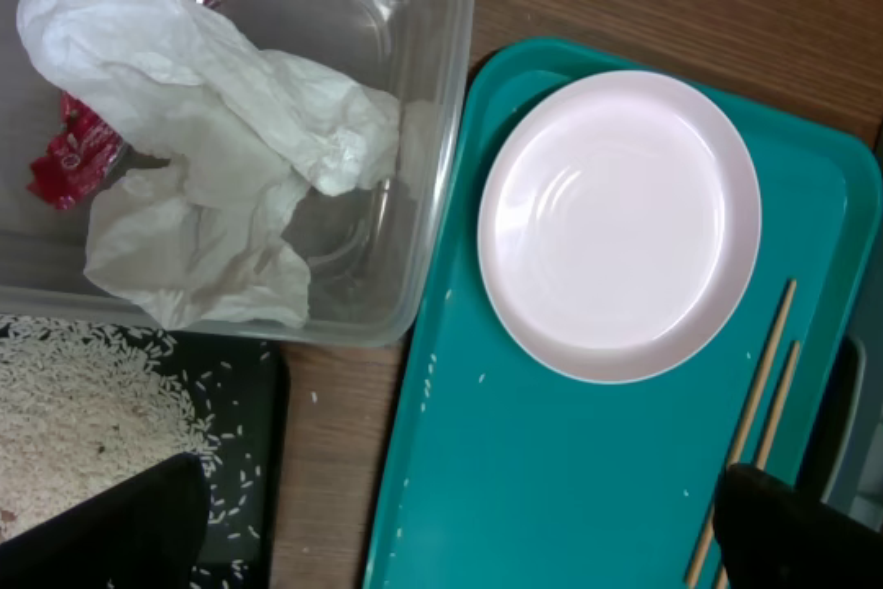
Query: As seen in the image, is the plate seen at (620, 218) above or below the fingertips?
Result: above
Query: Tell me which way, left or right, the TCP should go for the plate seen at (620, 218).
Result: right
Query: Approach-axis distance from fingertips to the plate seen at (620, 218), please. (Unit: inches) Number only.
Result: 9.8
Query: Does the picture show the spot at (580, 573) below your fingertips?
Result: yes
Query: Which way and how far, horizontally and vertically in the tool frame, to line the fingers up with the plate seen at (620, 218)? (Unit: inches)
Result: right by 3.8; down by 1.2
